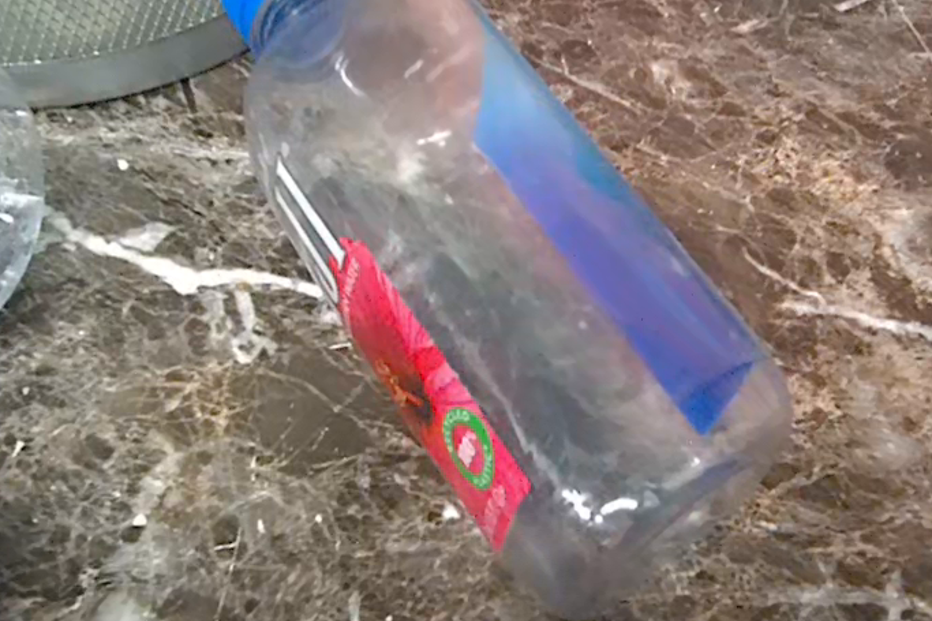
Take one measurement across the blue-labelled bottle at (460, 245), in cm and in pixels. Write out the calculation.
Real span: about 6.4 cm
Opposite edges: (350, 331), (593, 142)
Span in pixels = sqrt((593 - 350)^2 + (331 - 142)^2) = 308 px
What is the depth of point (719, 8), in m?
0.308
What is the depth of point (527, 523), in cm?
17.2
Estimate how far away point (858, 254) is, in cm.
27.1
